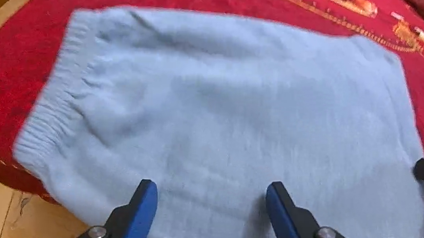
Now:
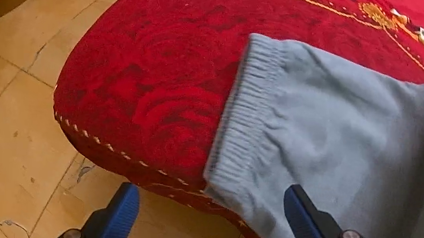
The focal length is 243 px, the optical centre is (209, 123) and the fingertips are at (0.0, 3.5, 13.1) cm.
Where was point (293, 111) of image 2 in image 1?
[113, 77]
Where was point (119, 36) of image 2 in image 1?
out of view
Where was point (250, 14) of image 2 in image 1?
[104, 5]
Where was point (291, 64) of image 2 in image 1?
[110, 32]
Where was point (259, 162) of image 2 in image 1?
[62, 132]
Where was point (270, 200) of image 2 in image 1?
[82, 170]
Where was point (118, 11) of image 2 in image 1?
out of view
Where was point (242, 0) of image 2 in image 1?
out of view
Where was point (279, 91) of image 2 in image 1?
[93, 60]
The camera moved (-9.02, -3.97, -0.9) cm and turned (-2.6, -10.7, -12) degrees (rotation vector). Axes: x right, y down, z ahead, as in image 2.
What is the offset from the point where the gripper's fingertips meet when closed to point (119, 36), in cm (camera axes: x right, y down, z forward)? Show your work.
Match in image 1: out of view, so can't triangulate
Depth ≈ 22.6 cm
Right of the camera ≈ -9.2 cm
Down from the camera ≈ -9.0 cm
From the fingertips = (right, down, depth) − fingertips = (-9.2, -9.0, 22.6) − (0.0, 3.5, 13.1) = (-9.2, -12.5, 9.5) cm
If I closed now, would that point be between the fingertips? no
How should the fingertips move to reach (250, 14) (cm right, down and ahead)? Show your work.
Match in image 1: (104, 5)
Lens distortion: too large to triangulate
Depth ≈ 25.0 cm
Right of the camera ≈ 4.5 cm
Down from the camera ≈ -12.2 cm
From the fingertips = (right, down, depth) − fingertips = (4.5, -12.2, 25.0) − (0.0, 3.5, 13.1) = (4.5, -15.7, 11.9) cm
If I closed now, would that point be between the fingertips? no
